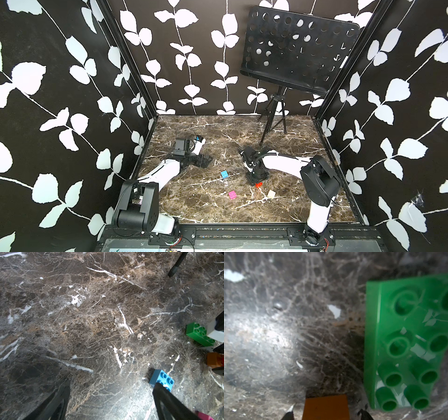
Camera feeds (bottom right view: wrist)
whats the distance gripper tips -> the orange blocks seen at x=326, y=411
Roughly 1.4 cm.
